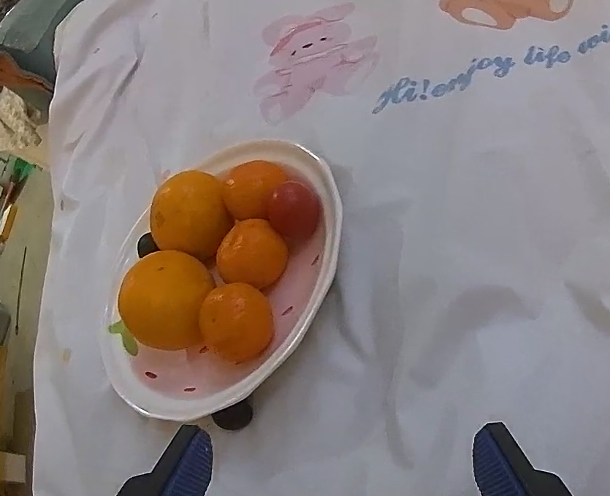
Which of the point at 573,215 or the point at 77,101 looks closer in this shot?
the point at 573,215

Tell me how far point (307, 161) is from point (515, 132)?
12.7 centimetres

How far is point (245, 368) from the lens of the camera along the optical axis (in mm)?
248

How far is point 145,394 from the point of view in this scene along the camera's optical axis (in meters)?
0.26

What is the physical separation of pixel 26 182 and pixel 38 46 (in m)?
2.13

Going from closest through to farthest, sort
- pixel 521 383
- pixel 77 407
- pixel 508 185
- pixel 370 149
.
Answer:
1. pixel 521 383
2. pixel 508 185
3. pixel 370 149
4. pixel 77 407

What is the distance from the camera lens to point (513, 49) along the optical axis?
0.25m

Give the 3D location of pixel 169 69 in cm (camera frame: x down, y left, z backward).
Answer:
(-20.4, 15.3, -46.5)

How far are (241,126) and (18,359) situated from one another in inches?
63.83

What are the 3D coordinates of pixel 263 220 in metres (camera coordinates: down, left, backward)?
(-0.017, 0.025, -0.268)

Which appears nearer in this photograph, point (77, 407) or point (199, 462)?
point (199, 462)

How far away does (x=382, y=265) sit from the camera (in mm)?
234

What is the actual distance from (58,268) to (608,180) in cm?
42.2

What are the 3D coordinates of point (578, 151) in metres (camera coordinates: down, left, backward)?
(-0.055, -0.139, -0.199)

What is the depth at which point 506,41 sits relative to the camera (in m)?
0.25

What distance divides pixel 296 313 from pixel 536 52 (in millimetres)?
221

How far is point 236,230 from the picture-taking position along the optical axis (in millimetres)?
269

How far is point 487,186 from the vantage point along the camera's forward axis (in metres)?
0.22

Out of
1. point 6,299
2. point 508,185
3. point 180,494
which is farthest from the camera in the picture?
point 6,299

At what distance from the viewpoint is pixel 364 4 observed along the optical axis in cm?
34.8

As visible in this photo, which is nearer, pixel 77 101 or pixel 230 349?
pixel 230 349

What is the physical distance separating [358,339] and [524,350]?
0.280 ft

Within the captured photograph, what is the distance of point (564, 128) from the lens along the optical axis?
0.21 meters
